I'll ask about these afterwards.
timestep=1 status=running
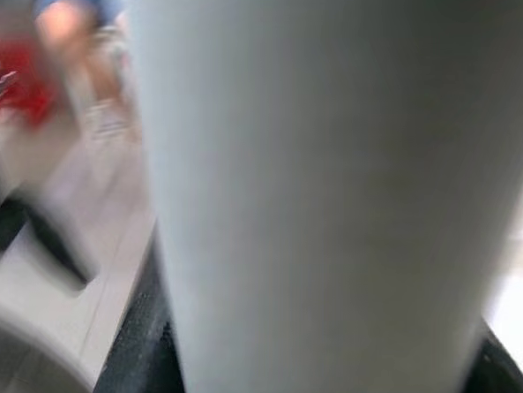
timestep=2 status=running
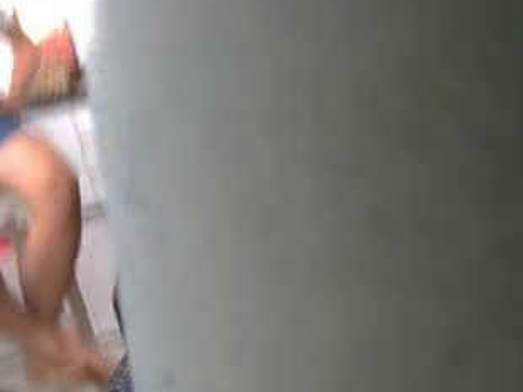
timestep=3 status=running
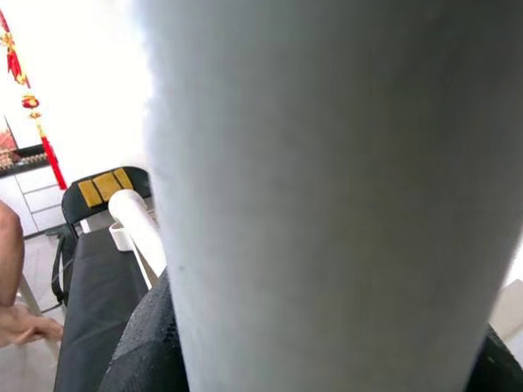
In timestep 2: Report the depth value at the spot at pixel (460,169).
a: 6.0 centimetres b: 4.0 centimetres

b

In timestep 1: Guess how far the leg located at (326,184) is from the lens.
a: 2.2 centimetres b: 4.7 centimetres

b

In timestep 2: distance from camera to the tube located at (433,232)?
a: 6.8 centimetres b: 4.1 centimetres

b

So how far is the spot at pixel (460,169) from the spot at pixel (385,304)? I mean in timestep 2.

1.0 centimetres

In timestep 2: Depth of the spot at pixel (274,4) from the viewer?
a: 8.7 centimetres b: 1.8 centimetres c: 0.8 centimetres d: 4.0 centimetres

d

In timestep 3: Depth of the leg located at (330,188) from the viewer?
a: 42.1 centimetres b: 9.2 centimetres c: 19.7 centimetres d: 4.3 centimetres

d

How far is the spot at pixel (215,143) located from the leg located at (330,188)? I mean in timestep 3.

1.5 centimetres

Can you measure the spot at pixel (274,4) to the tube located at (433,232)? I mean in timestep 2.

1.6 centimetres

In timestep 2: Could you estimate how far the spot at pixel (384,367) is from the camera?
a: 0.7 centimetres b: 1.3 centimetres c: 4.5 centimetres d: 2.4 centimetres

c

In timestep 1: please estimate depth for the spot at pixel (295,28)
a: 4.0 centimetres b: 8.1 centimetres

a

